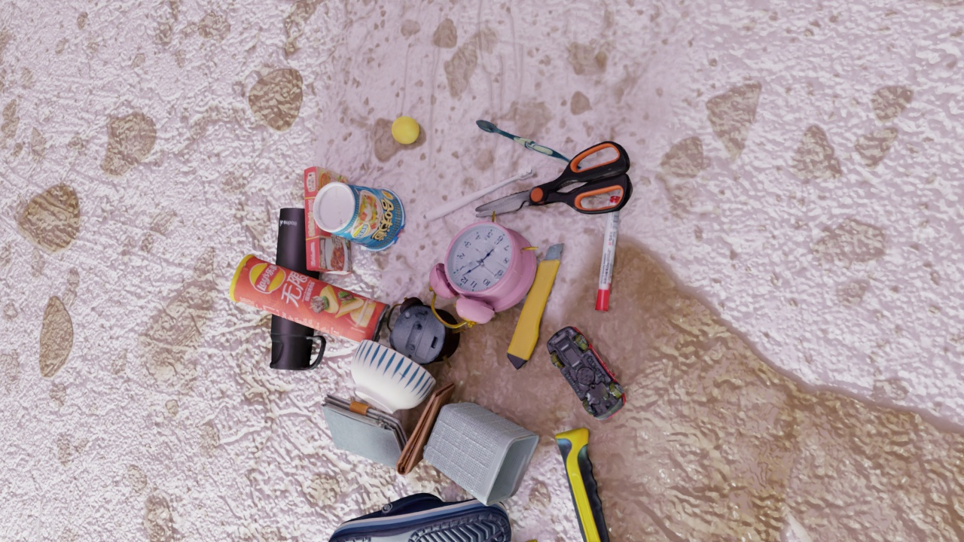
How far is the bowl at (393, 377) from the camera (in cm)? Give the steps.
Edge pixels: (352, 356), (425, 399)
True span across the line of sight ≈ 11.3 cm
Span in the image = √((425 - 352)² + (399 - 356)²) = 85 px
Focal length ≈ 690 px
Distance from the camera = focal length · true span / span in the image = 690 · 11.3 / 85 = 91.7 cm
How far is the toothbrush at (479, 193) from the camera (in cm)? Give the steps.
Edge pixels: (423, 219), (534, 171)
True span across the line of sight ≈ 16.7 cm
Span in the image = √((534 - 423)² + (219 - 171)²) = 121 px
Distance from the camera = focal length · true span / span in the image = 690 · 16.7 / 121 = 95.2 cm
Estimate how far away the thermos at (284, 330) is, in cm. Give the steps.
Edge pixels: (300, 207), (296, 370)
True span across the line of sight ≈ 24.7 cm
Span in the image = √((300 - 296)² + (370 - 207)²) = 163 px
Distance from the camera = focal length · true span / span in the image = 690 · 24.7 / 163 = 104.6 cm
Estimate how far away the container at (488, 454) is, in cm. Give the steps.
Edge pixels: (431, 429), (523, 476)
True span across the line of sight ≈ 13.2 cm
Span in the image = √((523 - 431)² + (476 - 429)²) = 103 px
Distance from the camera = focal length · true span / span in the image = 690 · 13.2 / 103 = 88.4 cm
